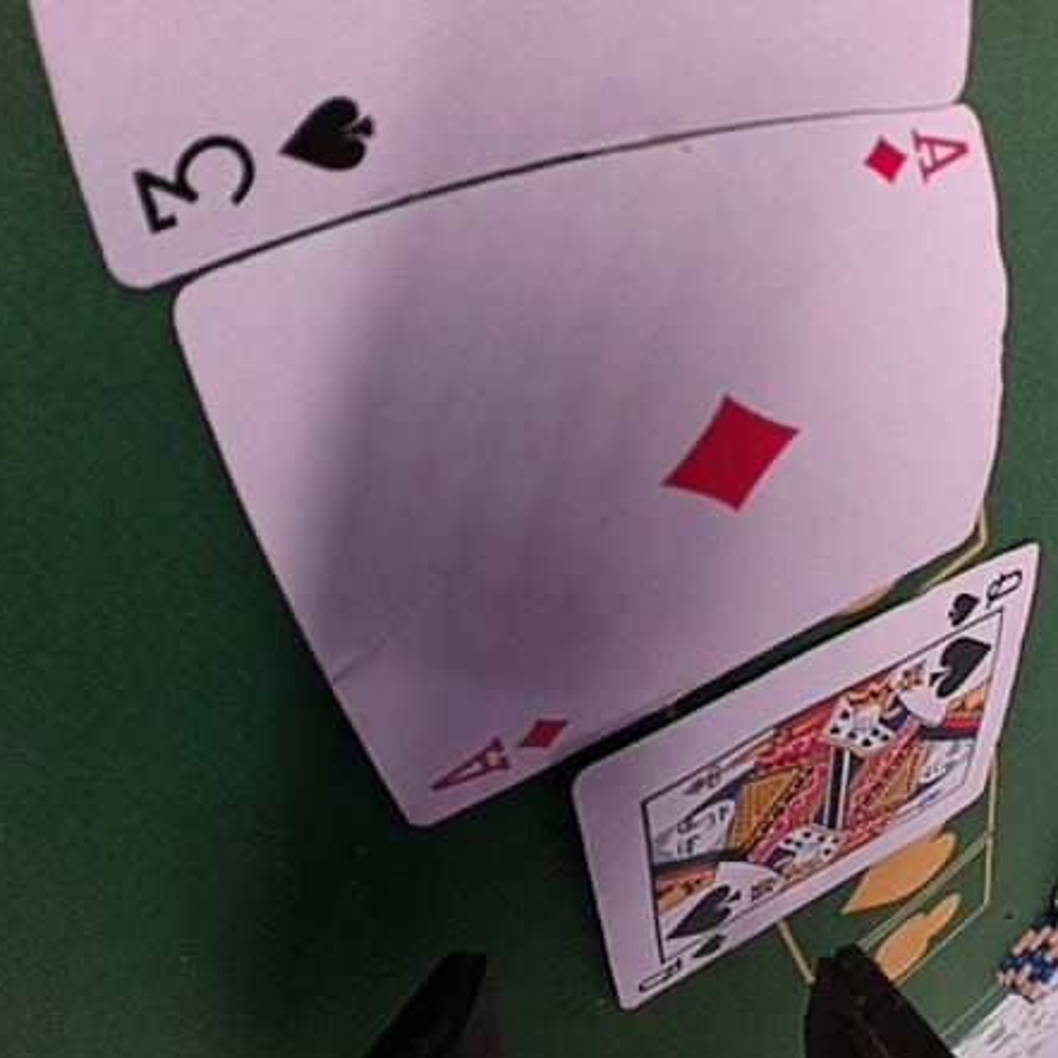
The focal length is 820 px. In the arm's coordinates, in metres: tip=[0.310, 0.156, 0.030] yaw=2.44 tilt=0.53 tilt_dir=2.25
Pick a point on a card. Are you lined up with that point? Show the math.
Card: pixel (726, 819)
Spot straight below the gripper: (596, 906)
Error right in the picture: about 0.022 m
Error up in the picture: about 0.005 m
Picture right, in the arm's axes = (cos(yaw), sin(yaw)) = (cos(2.44), sin(2.44)) = (-0.764, 0.645)
Picture up, in the arm's axes = (-sin(yaw), cos(yaw)) = (-0.645, -0.764)
Move = error right * picture right + error up * picture up = 0.022 * (-0.764, 0.645) + 0.005 * (-0.645, -0.764) = (-0.020, 0.010) m
Goal = tip + move = (0.310, 0.156) + (-0.020, 0.010) = (0.290, 0.166) m
Distance to move = sqrt((-0.020)^2 + 0.010^2) = 0.022 m
Lined up (within 0.02 m)? 0.022 >= 0.02, so no
